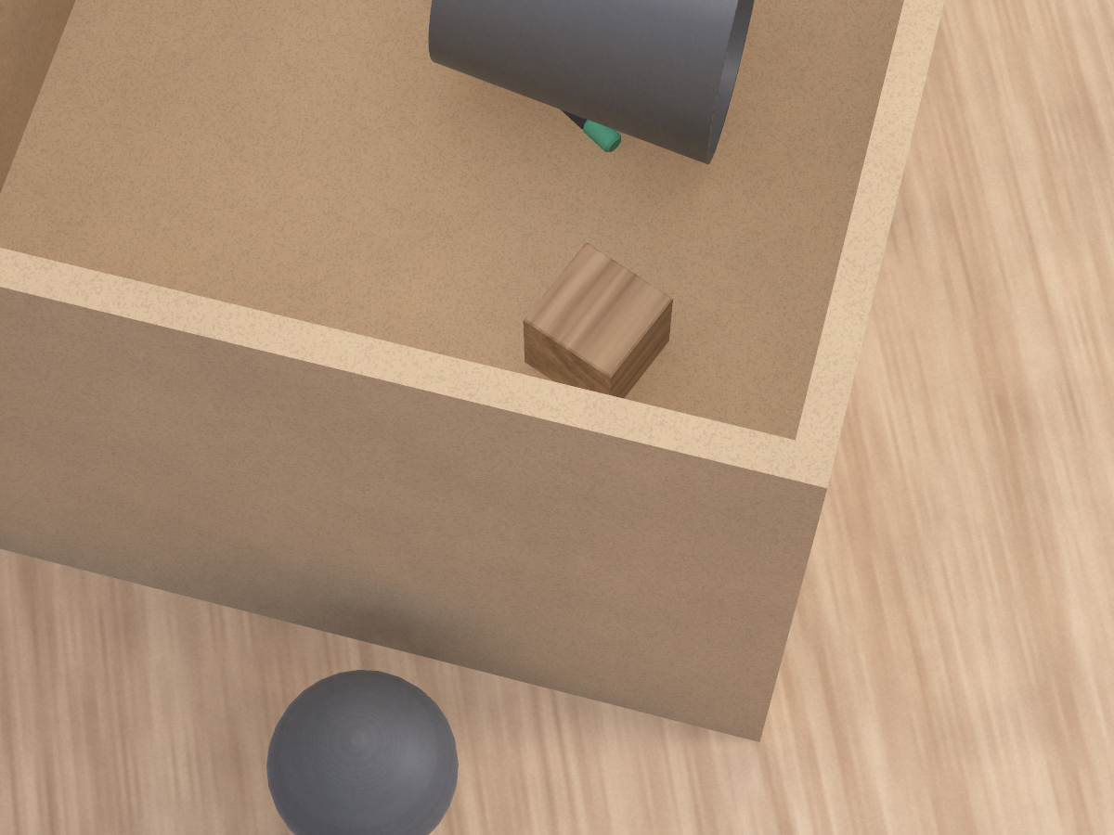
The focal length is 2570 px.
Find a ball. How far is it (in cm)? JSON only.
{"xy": [362, 758], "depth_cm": 73.6}
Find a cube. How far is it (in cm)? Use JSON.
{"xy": [597, 326], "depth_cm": 80.9}
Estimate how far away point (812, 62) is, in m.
0.884
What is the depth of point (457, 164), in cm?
86.9
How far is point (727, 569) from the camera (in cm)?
65.9
